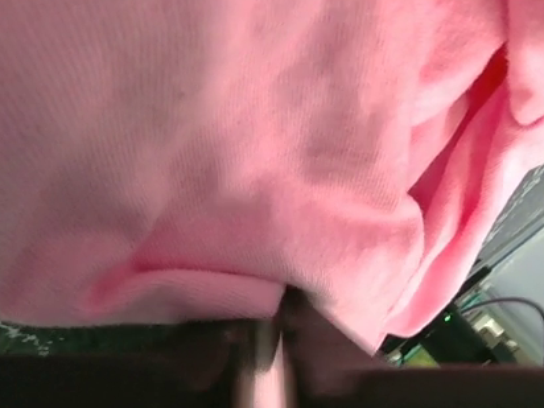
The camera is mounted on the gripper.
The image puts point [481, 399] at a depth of 0.033 m.
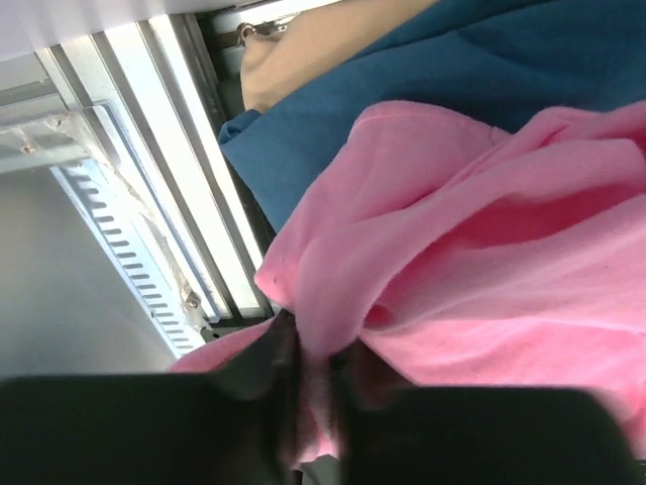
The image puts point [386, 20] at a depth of 0.157 m.
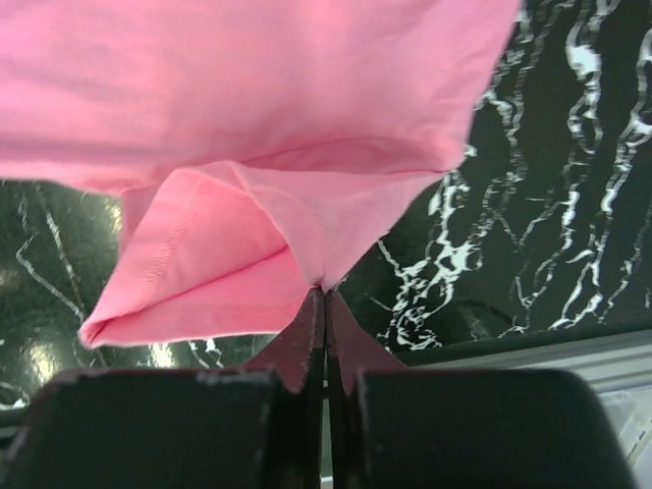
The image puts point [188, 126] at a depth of 0.221 m.
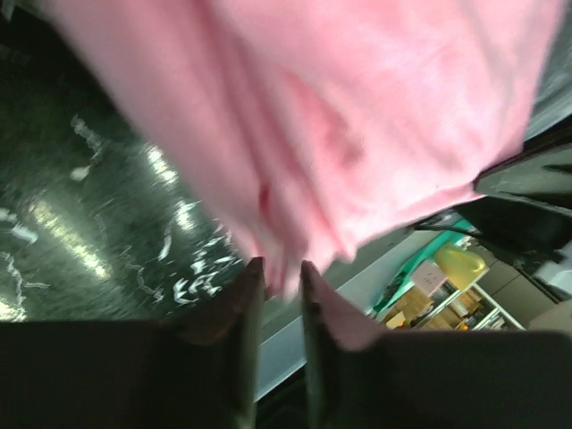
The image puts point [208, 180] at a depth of 0.153 m.
